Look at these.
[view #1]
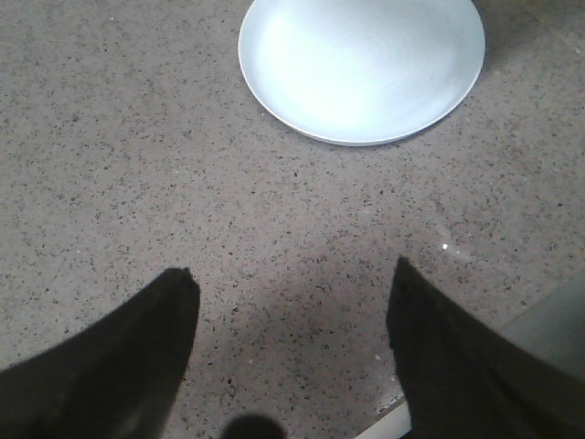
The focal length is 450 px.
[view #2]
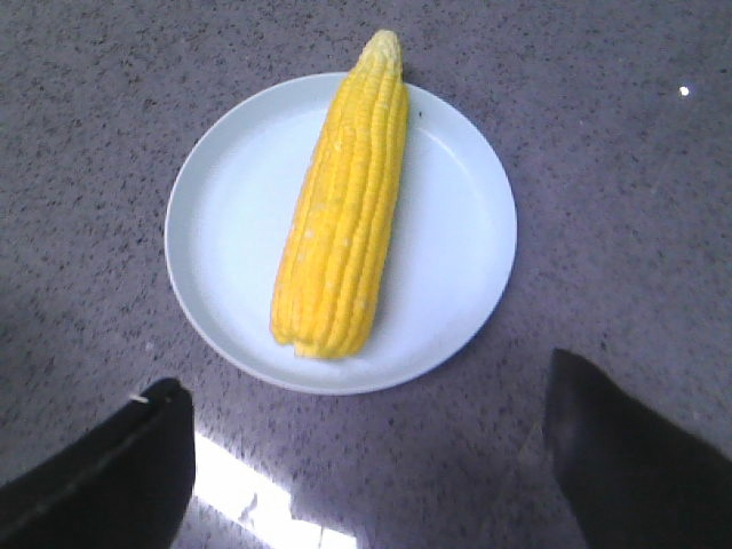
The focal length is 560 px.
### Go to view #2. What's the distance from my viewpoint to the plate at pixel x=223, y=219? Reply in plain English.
Looks like 0.318 meters.

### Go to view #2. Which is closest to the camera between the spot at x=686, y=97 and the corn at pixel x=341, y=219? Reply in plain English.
The nearer one is the corn at pixel x=341, y=219.

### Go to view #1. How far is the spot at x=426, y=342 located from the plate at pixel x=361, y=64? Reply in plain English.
0.290 meters

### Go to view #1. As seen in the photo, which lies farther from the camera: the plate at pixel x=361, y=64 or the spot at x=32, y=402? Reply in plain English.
I think the plate at pixel x=361, y=64.

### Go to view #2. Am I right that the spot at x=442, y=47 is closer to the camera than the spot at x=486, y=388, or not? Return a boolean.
False

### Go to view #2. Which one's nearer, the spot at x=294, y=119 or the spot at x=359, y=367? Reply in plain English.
Looks like the spot at x=359, y=367.

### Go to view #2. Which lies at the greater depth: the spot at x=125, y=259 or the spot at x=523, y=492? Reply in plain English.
The spot at x=125, y=259 sits farther back.

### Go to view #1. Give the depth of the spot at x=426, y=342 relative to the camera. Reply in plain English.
Roughly 0.096 meters.

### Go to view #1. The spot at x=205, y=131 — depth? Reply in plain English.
Approximately 0.343 meters.

